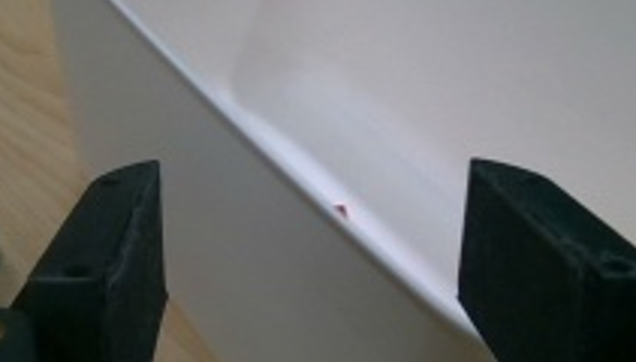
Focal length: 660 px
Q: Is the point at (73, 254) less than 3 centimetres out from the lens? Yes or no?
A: No
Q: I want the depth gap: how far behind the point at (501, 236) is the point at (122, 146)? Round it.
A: 15 centimetres
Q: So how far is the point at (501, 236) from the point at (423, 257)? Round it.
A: 24 centimetres
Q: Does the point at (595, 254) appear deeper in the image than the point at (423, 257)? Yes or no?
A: No
